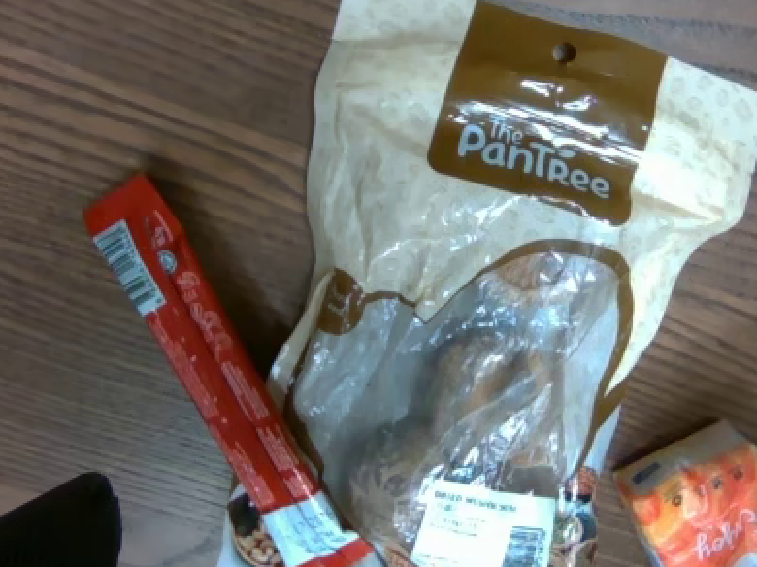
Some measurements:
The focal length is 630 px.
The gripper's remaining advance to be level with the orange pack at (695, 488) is 0.112 metres.
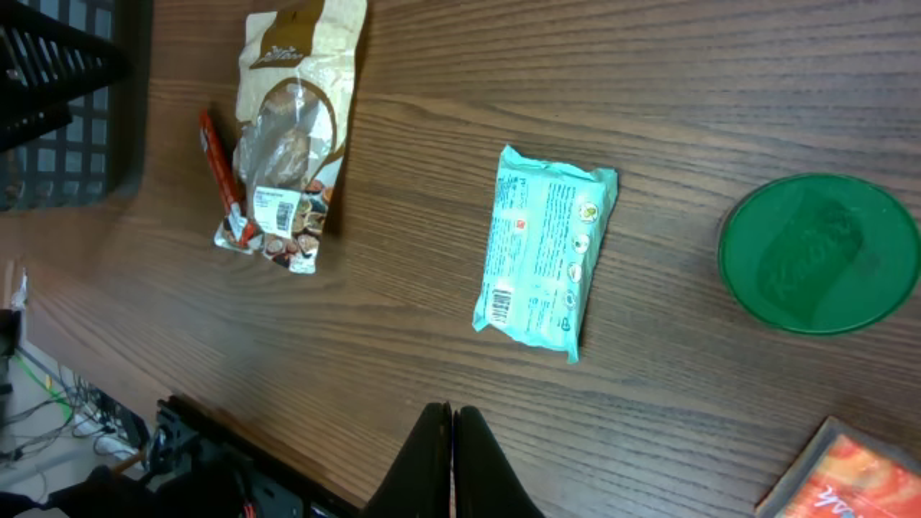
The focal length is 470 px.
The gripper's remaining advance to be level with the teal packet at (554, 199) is 0.207 metres.
